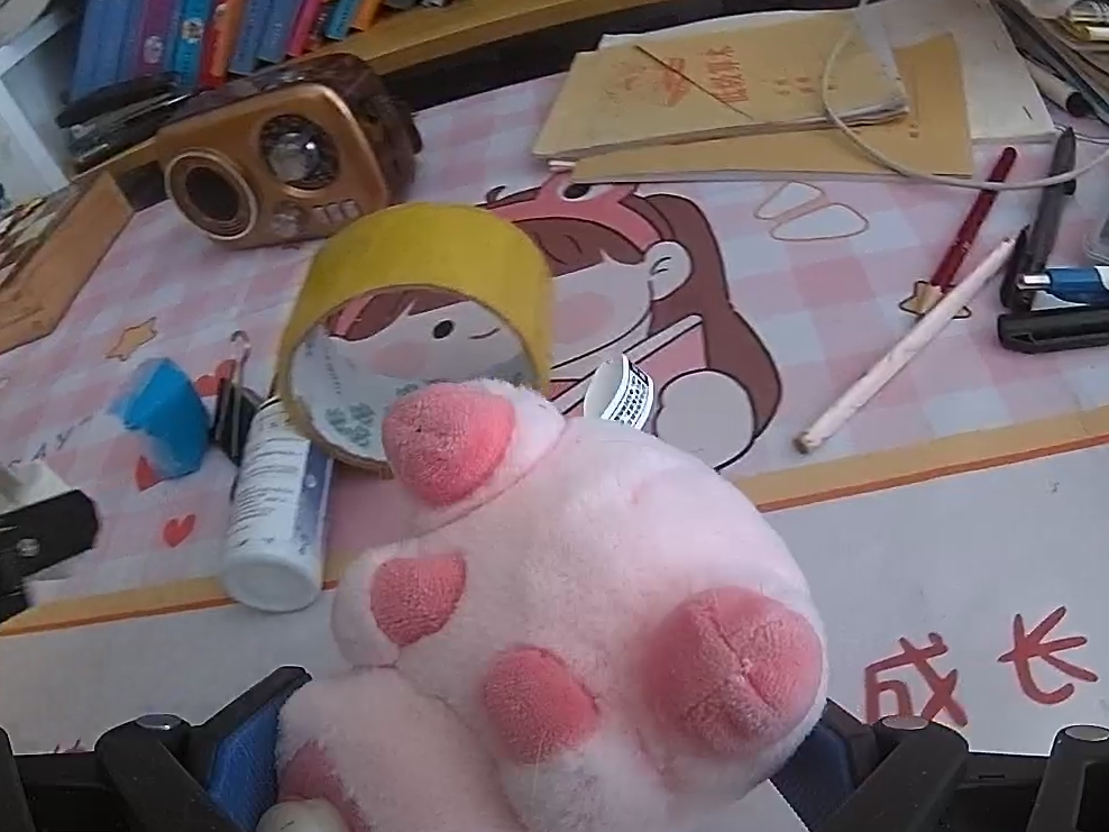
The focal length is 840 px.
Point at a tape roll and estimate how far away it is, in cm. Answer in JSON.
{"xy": [468, 293], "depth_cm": 22.3}
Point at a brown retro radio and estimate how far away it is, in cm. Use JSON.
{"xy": [300, 146], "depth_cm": 36.5}
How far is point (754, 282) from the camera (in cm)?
29.2
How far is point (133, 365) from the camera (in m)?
0.41
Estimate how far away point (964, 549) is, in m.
0.20
